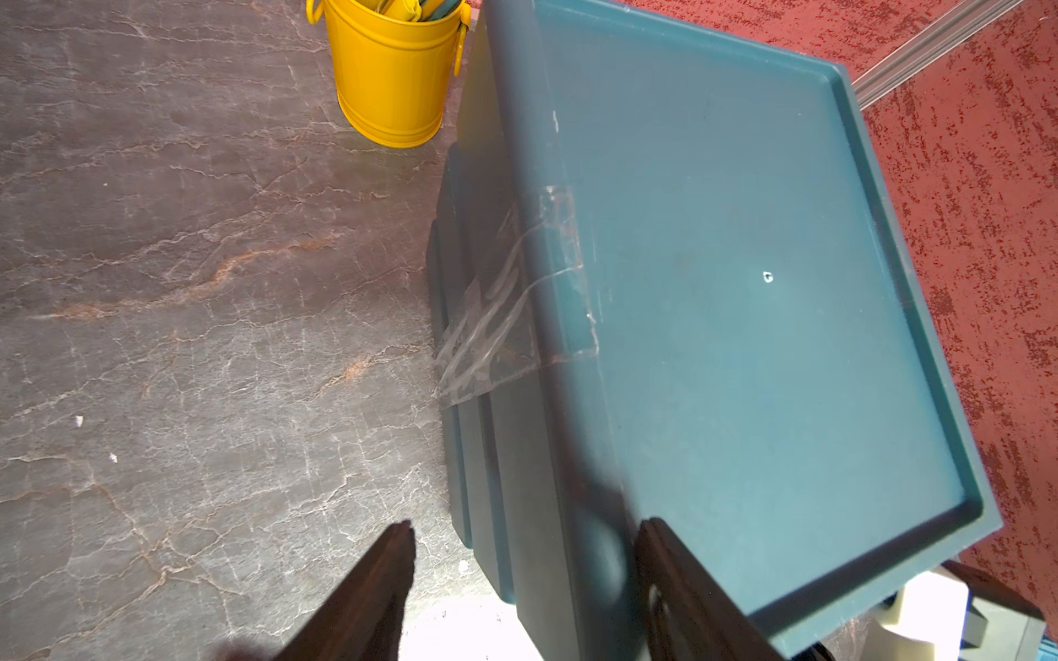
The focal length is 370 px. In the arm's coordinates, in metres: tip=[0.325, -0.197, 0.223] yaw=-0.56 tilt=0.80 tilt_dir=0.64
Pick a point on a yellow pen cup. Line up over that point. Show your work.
Yellow pen cup: at (394, 74)
Spot straight below the gripper: (429, 471)
Gap right in the image ≈ -0.048 m
Gap up in the image ≈ 0.260 m
Image right, in the arm's axes = (cos(yaw), sin(yaw)) = (cos(-0.56), sin(-0.56)) = (0.847, -0.531)
Image up, in the arm's axes = (-sin(yaw), cos(yaw)) = (0.531, 0.847)
Move = gap right × image right + gap up × image up = -0.048 × (0.847, -0.531) + 0.260 × (0.531, 0.847) = (0.097, 0.246) m
Target = tip + move = (0.325, -0.197) + (0.097, 0.246) = (0.422, 0.049) m
Length of the move = √(0.097² + 0.246²) = 0.264 m
Lined up to begin with (within 0.02 m)? 0.264 ≥ 0.02, so no
